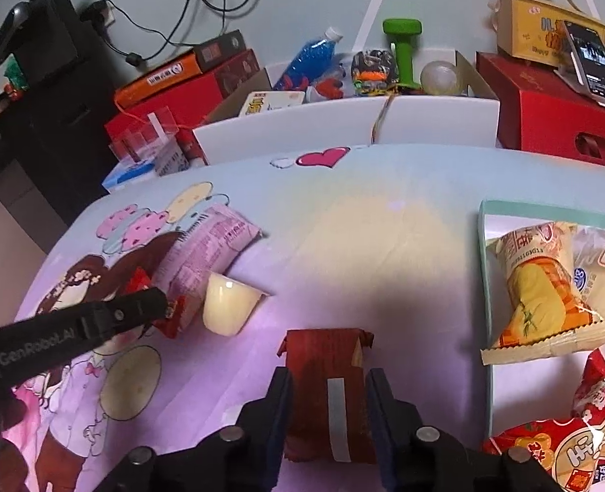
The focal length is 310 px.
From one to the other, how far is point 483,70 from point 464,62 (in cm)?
3.7

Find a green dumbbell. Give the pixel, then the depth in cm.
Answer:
[403, 45], 47.1 cm

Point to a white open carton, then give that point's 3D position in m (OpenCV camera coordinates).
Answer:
(345,125), at (0.050, -0.149, 0.356)

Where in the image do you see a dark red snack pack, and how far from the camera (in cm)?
(326,373), 13.8 cm

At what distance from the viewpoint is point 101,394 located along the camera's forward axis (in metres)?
0.19

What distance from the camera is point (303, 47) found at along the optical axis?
512 millimetres

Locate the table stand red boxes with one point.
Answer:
(585, 138)

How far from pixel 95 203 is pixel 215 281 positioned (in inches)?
16.80

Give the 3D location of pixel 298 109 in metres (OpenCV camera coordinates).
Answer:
(-0.007, -0.170, 0.357)

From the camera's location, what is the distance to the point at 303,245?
0.24 m

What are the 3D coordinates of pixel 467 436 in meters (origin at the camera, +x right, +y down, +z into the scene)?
(0.085, 0.095, 0.119)

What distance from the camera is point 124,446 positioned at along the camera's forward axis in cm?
15.9

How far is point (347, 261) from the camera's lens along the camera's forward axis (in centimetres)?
21.9

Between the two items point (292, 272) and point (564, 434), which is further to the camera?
point (292, 272)

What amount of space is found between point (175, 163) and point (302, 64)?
0.998 ft

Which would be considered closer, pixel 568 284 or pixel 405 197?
pixel 568 284

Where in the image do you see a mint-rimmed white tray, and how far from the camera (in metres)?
(485, 263), 0.158 metres

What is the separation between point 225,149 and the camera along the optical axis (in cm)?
42.4

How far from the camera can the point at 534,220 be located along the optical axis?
0.18 meters

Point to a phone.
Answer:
(593,60)

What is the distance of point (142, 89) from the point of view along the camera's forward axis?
508 millimetres

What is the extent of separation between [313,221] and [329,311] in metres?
0.09

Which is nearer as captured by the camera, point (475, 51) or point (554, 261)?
point (554, 261)
